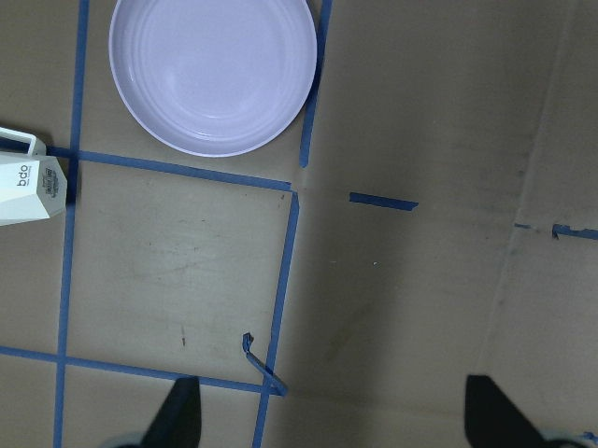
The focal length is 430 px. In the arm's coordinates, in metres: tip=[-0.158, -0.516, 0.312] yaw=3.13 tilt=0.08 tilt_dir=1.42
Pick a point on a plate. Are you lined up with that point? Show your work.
Plate: at (212, 75)
Where the gripper would land: (316, 226)
Error right in the picture ≈ -0.105 m
Error up in the picture ≈ 0.157 m
Picture right, in the arm's axes = (cos(yaw), sin(yaw)) = (cos(3.13), sin(3.13)) = (-1.000, 0.012)
Picture up, in the arm's axes = (-sin(yaw), cos(yaw)) = (-0.012, -1.000)
Move = error right × picture right + error up × picture up = -0.105 × (-1.000, 0.012) + 0.157 × (-0.012, -1.000) = (0.103, -0.158) m
Target = tip + move = (-0.158, -0.516) + (0.103, -0.158) = (-0.055, -0.674) m
Distance to move = √(0.103² + (-0.158)²) = 0.189 m
Lined up (within 0.02 m)? 0.189 ≥ 0.02, so no
